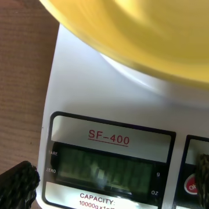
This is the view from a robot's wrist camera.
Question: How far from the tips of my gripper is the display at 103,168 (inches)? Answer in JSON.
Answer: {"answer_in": 0.4}

